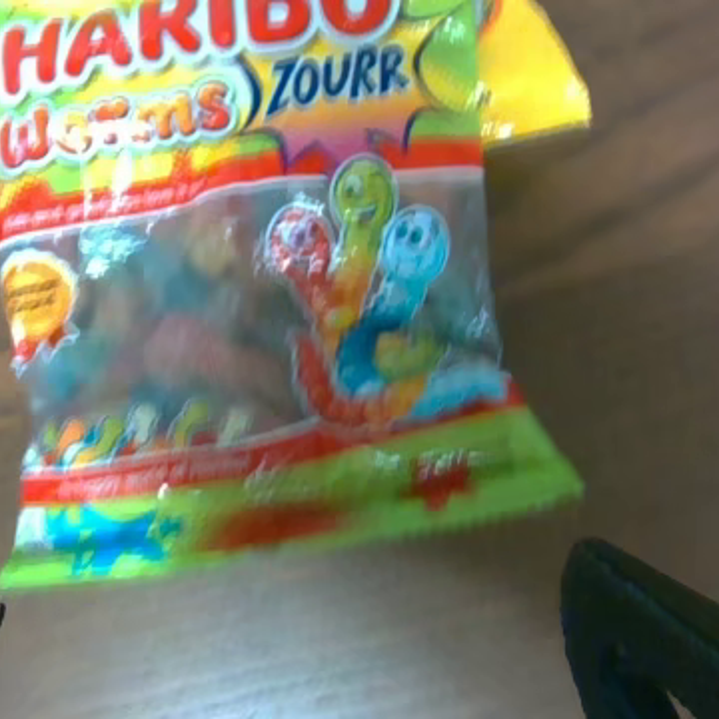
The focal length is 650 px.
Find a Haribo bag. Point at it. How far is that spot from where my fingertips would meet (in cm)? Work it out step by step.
Where the fingertips would meet: at (264, 594), depth: about 9.5 cm
Haribo bag: at (234, 172), depth: about 16.7 cm
Ahead = object depth - fingertip depth = 16.7 - 9.5 = 7.2 cm
Right of the fingertips: about -0.8 cm
Down from the fingertips: about -8.2 cm
Total distance = sqrt(ahead^2 + right^2 + down^2) = sqrt(7.2^2 + (-0.8)^2 + (-8.2)^2) = 10.9 cm
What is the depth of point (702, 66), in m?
0.189
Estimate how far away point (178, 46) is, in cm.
16.7
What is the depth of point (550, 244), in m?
0.183
